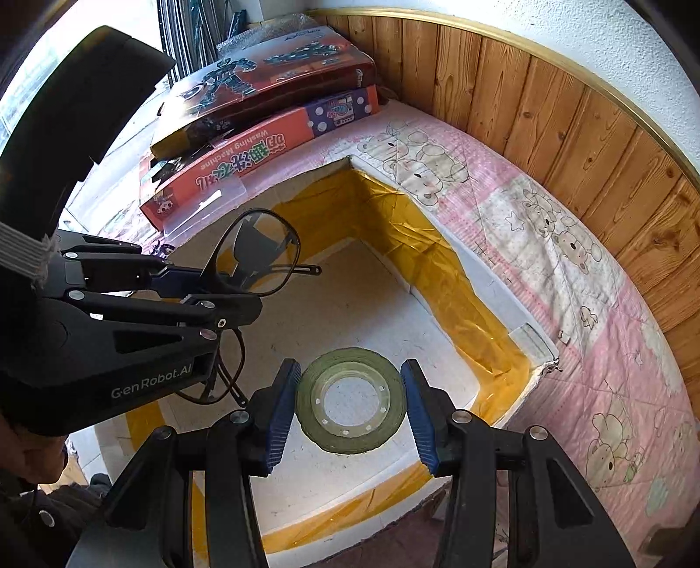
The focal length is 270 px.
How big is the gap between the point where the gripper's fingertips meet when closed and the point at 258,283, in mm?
96

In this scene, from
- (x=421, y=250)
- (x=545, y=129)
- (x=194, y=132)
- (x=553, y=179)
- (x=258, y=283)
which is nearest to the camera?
(x=258, y=283)

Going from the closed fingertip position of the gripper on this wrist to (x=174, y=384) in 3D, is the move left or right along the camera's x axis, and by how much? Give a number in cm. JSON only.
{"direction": "left", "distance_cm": 5.9}

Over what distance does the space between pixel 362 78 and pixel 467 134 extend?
0.22 meters

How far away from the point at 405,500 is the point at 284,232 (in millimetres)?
185

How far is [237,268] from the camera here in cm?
16.2

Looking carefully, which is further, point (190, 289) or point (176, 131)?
point (176, 131)

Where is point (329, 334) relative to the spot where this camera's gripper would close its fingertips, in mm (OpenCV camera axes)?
(-21, 2, 135)

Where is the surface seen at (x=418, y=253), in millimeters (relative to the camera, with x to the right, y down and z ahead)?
(56, -35, 213)

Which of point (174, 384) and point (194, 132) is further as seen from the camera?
point (194, 132)

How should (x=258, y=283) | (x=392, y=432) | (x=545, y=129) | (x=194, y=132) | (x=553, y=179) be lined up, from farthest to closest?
(x=194, y=132) > (x=553, y=179) > (x=545, y=129) > (x=258, y=283) > (x=392, y=432)

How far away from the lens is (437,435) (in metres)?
0.07

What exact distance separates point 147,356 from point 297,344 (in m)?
0.20

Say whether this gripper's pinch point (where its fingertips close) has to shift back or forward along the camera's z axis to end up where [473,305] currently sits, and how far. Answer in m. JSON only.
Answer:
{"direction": "forward", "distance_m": 0.053}

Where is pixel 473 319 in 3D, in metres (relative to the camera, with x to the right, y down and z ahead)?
(0.095, 0.017, 0.191)

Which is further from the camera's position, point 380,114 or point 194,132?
point 380,114

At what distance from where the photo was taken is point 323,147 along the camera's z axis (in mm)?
406

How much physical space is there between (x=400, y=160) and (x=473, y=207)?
136 mm

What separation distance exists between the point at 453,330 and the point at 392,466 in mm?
136

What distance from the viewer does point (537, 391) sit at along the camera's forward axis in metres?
0.22

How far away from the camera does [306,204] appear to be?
22.5cm

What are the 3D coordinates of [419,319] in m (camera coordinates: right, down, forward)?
(0.070, 0.023, 0.264)

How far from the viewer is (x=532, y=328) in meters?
0.13

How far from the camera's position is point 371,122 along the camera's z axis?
432 millimetres

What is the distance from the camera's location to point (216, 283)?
0.15 meters

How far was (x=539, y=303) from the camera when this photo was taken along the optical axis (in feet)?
0.85

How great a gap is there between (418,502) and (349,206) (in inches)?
9.54
